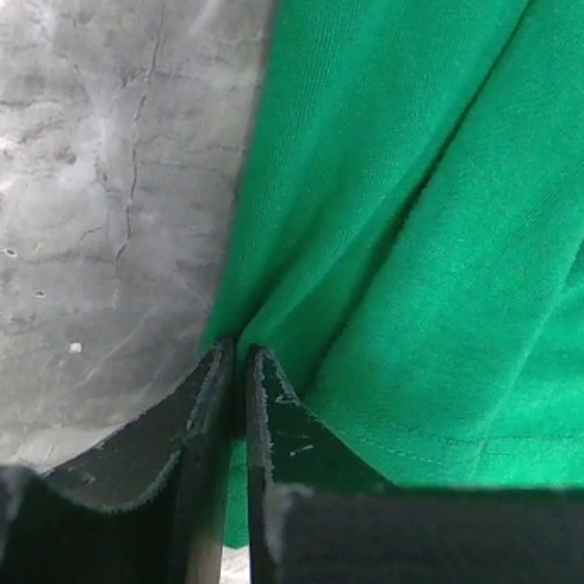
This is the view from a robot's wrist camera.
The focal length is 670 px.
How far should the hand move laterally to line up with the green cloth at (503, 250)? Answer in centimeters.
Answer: right: 5.8 cm
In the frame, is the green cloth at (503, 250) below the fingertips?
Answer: no
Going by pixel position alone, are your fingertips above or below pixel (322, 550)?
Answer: above
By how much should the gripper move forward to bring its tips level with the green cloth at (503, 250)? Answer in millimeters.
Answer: roughly 17 mm
